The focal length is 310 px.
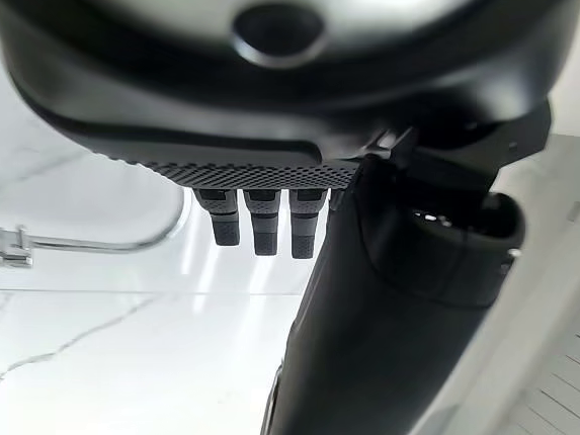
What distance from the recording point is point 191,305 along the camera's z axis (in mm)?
662

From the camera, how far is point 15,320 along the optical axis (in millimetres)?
523

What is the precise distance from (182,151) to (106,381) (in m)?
0.749

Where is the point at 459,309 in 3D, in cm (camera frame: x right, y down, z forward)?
(3.5, 1.9, 6.1)

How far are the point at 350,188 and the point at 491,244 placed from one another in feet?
0.095

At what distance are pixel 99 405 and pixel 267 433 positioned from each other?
736mm

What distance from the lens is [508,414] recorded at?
1.097 m

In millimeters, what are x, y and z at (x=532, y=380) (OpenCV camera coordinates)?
(893, 601, 1062)

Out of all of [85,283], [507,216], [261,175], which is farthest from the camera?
[85,283]

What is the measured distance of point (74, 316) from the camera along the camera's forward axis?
56.8cm

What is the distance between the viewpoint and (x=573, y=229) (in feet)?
3.426

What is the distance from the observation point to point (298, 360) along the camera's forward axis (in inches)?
3.15

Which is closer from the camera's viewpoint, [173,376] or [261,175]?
[261,175]

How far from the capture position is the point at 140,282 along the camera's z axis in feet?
1.980

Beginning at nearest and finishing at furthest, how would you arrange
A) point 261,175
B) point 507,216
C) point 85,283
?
point 507,216
point 261,175
point 85,283

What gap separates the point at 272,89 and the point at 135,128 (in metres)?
0.031

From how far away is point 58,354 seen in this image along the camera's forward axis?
57.1 cm

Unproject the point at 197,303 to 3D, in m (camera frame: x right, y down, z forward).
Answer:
(-0.204, 0.192, 0.667)

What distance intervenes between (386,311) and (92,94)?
0.072 m

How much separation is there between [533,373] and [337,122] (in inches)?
57.71

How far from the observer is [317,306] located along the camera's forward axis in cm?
7.5

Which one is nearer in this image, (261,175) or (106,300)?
(261,175)

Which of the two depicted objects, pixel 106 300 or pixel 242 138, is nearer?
pixel 242 138
